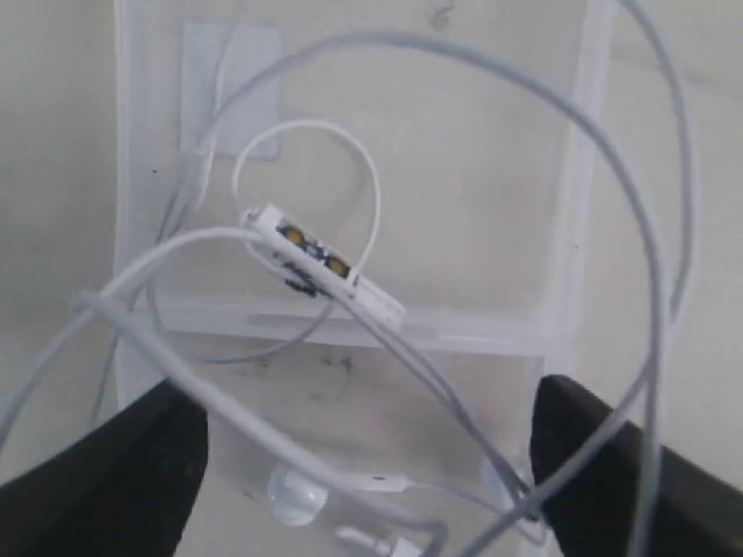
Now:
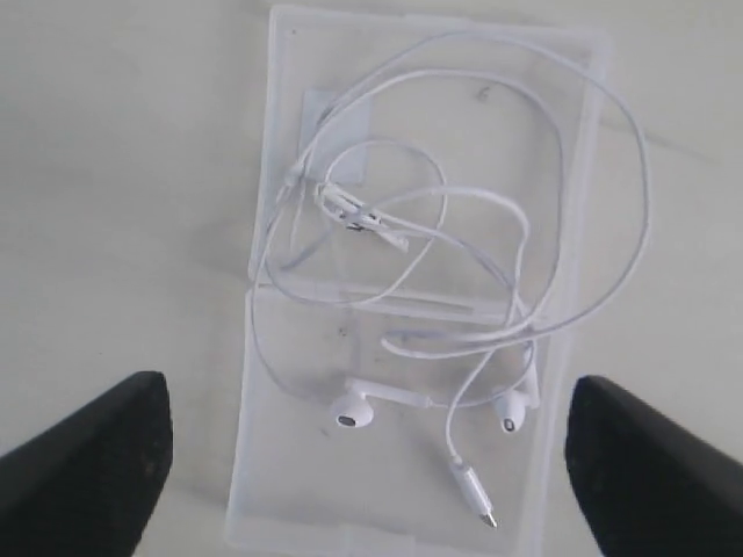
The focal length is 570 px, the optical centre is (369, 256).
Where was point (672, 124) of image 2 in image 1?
[714, 54]
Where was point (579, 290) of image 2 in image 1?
[586, 296]
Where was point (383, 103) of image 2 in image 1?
[297, 40]
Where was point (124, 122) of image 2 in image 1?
out of view
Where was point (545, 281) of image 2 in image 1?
[537, 286]
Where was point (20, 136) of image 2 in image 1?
out of view
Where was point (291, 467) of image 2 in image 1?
[207, 547]
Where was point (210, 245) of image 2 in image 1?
[65, 256]
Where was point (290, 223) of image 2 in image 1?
[176, 220]
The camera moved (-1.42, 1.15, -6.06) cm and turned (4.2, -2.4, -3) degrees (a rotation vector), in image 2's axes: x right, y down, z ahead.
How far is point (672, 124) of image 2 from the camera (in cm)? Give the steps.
In image 1: (714, 54)
Lens distortion: small
Without the rotation = (714, 54) rotated by (-4.2, 2.4, 3) degrees = (749, 114)
Disparity in x = 749 - 672 = 77 px
Pixels from centre = 749 - 369 = 380 px
Depth = (focal length * move right - pixels from centre * move ahead) / disparity = (570 * (-1.42) - 380 * (-6.06)) / 77 = (-809.4 - (-2302.8)) / 77 = 1493.4 / 77 = 19.4 cm
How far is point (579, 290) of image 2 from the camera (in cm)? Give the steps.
In image 1: (586, 296)
Lens distortion: small
Without the rotation = (586, 296) rotated by (-4.2, 2.4, 3) degrees = (612, 352)
Disparity in y = 352 - 290 = 62 px
Pixels from centre = 352 - 256 = 96 px
Depth = (focal length * move down - pixels from centre * move ahead) / disparity = (570 * 1.15 - 96 * (-6.06)) / 62 = (655.5 - (-581.76)) / 62 = 1237.26 / 62 = 20.0 cm
